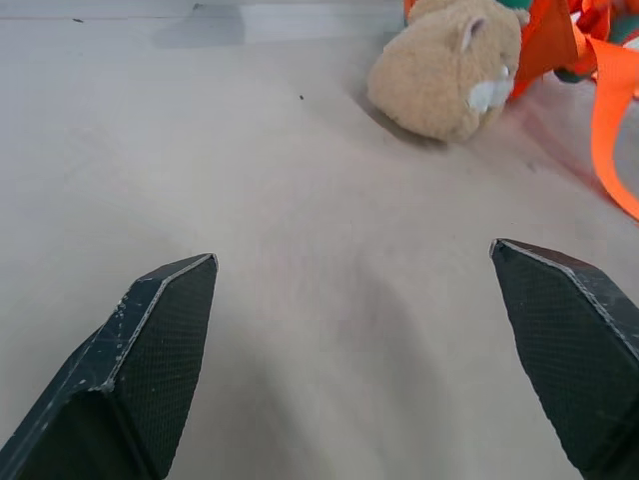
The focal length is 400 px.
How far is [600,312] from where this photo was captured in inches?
2.51

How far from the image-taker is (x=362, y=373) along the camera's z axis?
4.96 inches

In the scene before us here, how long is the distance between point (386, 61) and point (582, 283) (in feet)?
0.604

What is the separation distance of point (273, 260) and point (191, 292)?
0.062 m

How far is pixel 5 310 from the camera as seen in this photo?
0.108 m

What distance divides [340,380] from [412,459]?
3.0 centimetres

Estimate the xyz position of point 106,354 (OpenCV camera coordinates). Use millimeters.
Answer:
(-34, 18, 61)

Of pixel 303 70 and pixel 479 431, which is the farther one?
pixel 303 70

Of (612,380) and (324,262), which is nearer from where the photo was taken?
(612,380)

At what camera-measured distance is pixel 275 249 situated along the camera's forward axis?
5.89 inches

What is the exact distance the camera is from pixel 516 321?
0.088 metres

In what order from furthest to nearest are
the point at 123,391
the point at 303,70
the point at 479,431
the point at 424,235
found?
the point at 303,70, the point at 424,235, the point at 479,431, the point at 123,391

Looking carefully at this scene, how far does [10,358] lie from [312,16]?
0.971ft

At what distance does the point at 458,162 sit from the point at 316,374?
15.3 centimetres

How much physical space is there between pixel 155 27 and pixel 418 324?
232 millimetres

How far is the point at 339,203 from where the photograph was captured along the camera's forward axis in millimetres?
175

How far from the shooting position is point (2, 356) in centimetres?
10.0

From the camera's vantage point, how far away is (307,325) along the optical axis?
5.20 inches

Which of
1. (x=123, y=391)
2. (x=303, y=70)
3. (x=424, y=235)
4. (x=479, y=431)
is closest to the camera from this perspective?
(x=123, y=391)

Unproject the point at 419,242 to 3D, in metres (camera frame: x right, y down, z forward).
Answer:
(0.044, 0.000, 0.172)

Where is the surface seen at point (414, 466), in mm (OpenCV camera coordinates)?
(27, 64, 112)

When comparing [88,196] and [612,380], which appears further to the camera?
[88,196]

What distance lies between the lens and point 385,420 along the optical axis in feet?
0.388
